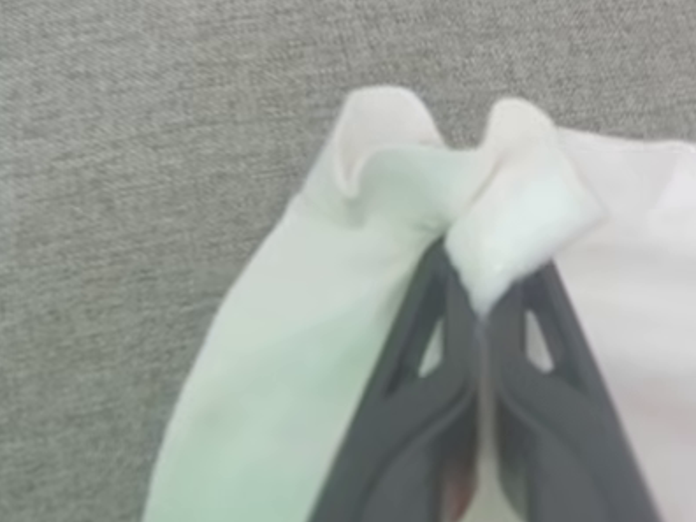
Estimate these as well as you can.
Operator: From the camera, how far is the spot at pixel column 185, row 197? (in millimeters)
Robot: 166 millimeters
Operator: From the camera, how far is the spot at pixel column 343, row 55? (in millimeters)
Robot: 174 millimeters
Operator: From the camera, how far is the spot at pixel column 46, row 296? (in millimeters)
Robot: 162 millimeters
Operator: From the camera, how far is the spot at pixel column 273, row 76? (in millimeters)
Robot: 172 millimeters
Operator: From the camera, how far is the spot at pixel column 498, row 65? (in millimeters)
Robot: 173 millimeters
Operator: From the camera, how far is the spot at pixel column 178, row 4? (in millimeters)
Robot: 177 millimeters
